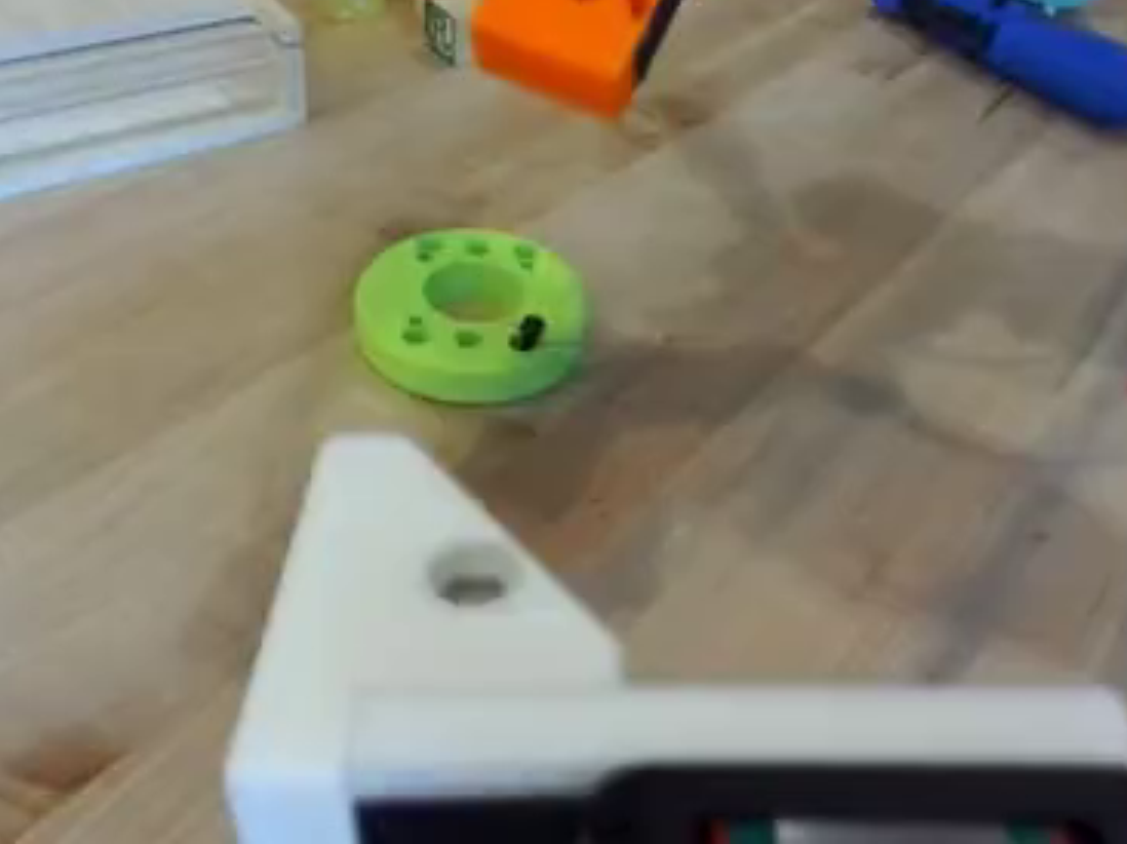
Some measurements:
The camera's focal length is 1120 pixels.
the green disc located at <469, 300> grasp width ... 9 cm
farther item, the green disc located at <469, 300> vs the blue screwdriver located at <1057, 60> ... the blue screwdriver
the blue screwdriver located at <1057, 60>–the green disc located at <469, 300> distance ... 40 cm
